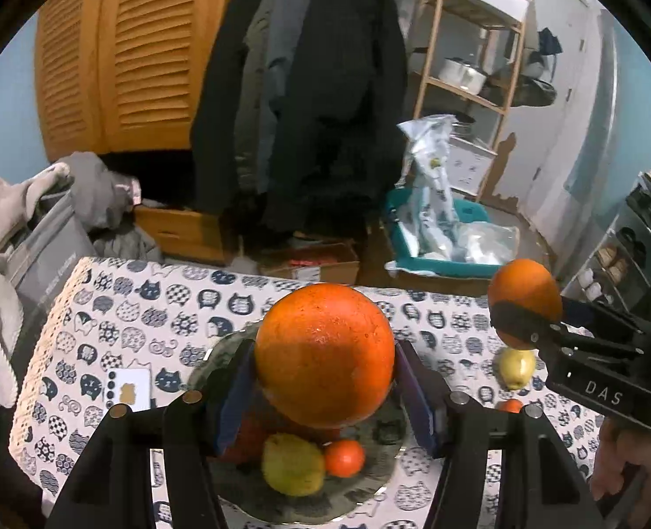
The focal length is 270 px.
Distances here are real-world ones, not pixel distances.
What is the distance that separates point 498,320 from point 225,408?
6.02 inches

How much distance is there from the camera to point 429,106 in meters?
0.82

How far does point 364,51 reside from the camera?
1.297 ft

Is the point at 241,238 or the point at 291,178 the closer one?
the point at 291,178

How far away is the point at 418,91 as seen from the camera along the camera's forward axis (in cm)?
60.0

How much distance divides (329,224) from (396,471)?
0.75 m

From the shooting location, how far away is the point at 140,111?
19.22 inches

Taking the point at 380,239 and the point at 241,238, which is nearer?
the point at 380,239

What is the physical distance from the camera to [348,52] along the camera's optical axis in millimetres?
384

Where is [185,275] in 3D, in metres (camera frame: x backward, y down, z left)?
(-0.377, 0.015, 0.217)

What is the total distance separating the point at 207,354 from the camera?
1.042 ft

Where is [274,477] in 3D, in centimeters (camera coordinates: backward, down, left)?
(-18.2, 19.0, 4.5)

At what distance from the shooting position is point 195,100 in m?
0.49

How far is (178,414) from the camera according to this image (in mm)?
63

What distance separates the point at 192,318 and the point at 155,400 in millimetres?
131

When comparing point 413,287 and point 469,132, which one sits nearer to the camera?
point 413,287

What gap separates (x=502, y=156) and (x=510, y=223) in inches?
18.39
